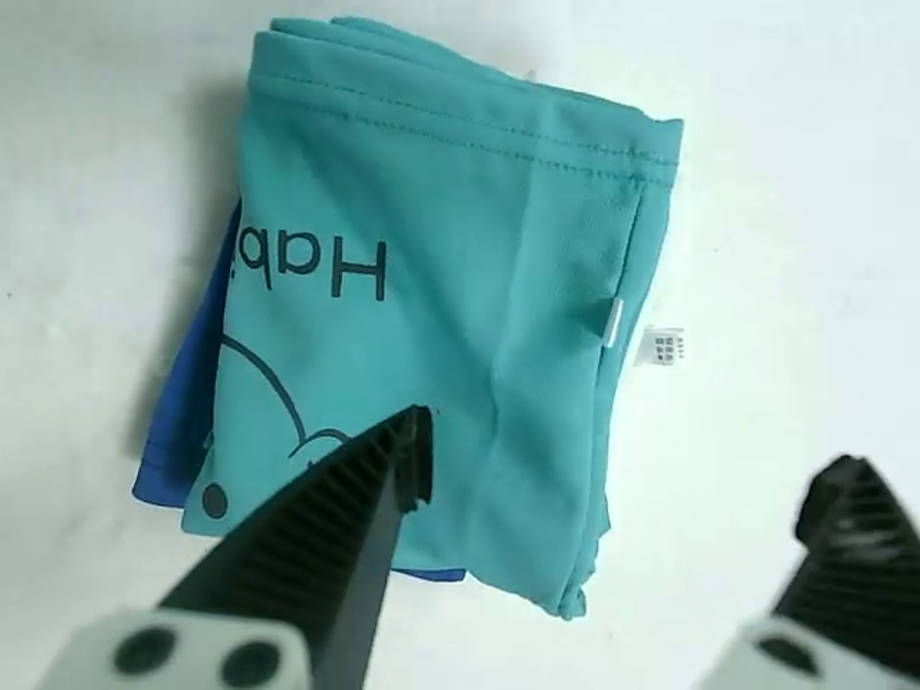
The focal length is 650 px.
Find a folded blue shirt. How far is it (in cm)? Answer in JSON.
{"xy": [180, 433], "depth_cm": 22.2}
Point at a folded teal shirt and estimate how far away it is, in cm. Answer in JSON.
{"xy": [475, 288], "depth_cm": 19.7}
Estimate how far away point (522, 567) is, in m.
0.22
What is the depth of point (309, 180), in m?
0.20
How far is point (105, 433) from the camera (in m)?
0.24
